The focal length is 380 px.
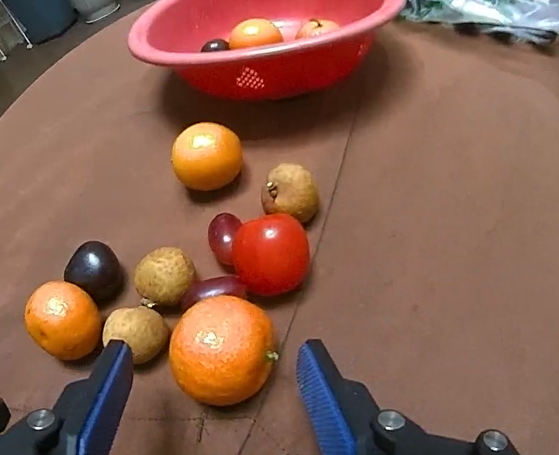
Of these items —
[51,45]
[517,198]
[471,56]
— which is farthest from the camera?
[51,45]

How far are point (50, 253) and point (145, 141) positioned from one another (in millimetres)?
99

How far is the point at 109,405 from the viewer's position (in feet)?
0.268

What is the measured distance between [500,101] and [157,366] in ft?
0.841

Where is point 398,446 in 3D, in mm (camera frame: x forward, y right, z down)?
(68, 27, 45)

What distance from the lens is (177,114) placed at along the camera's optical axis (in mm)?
250

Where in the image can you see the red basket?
[370, 5]

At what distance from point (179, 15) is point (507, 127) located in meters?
0.259

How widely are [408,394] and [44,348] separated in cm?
15.2

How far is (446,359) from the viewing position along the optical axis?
13.0 cm

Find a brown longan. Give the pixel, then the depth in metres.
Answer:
(136,333), 0.134 metres

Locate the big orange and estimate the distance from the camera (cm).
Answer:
(221, 351), 11.2 cm

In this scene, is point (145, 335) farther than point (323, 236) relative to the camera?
No

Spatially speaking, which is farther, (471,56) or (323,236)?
(471,56)

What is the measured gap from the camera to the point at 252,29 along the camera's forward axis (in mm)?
237

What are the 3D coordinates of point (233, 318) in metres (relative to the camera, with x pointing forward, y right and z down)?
(0.119, -0.014, 0.029)

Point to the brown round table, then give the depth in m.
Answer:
[487,256], 0.152 m

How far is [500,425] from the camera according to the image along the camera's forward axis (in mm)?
110

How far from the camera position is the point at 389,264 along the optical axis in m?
0.158

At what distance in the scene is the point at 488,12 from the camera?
0.698 ft

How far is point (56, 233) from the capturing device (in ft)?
0.669
